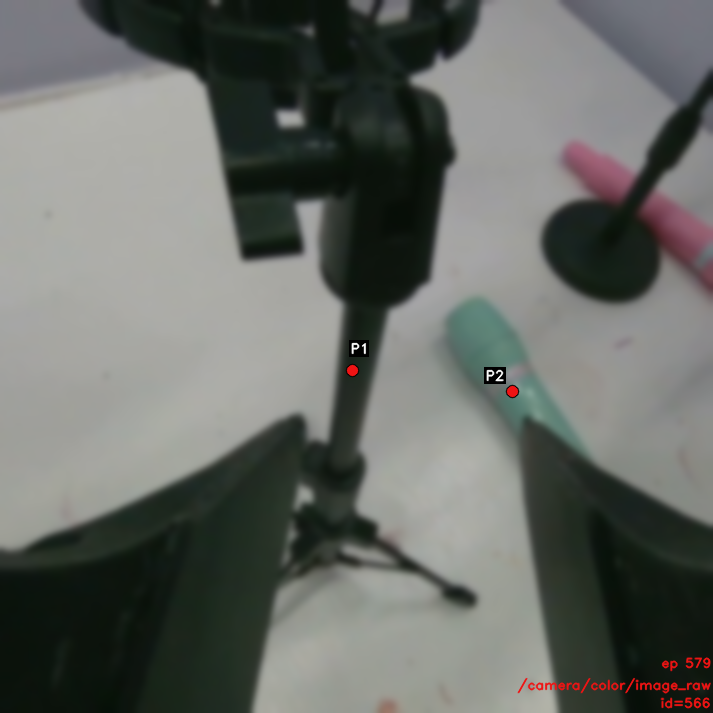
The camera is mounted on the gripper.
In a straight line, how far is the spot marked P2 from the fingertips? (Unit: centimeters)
25.7 centimetres.
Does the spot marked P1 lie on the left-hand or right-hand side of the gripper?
Left.
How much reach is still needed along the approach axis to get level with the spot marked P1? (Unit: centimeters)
1.4 centimetres.
